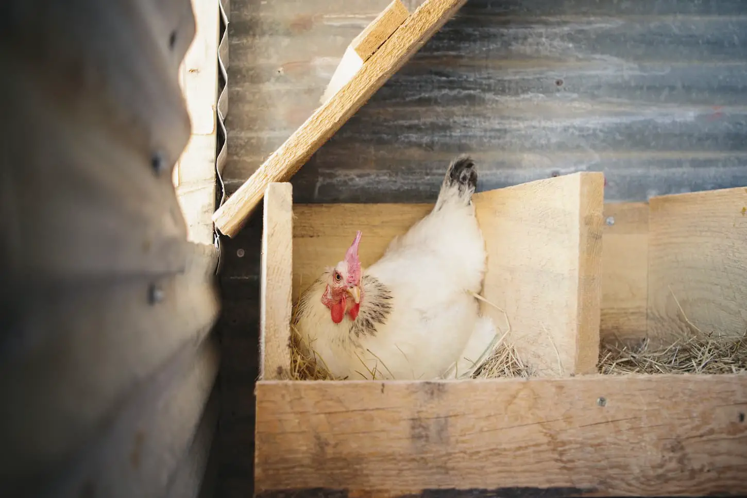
Is the wooden plank at (546, 268) at less than 200 cm from the camera? -> yes
Is the wooden post at (275, 281) out past 61 cm from the camera? -> yes
What's the camera-distance offset of the spot at (667, 108) beyond the spot at (354, 300) (cm)? -> The depth of the spot at (667, 108) exceeds that of the spot at (354, 300) by 24.0 cm.
Guess how far the spot at (627, 4) is from the lens. (Unit: cm) -> Measured from the camera, the spot at (627, 4) is 121.0 cm away.
distance the wooden post at (275, 281) and the wooden plank at (546, 268)
(Unit: cm) -> The real-world distance between the wooden post at (275, 281) and the wooden plank at (546, 268) is approximately 36.9 cm.
Would you say the spot at (511, 105) lies more than 50 cm from where the camera is? -> yes
Could you work out the distance between the spot at (667, 108) and the spot at (511, 105) (cm)? -> The distance of the spot at (667, 108) from the spot at (511, 105) is about 30.2 cm.
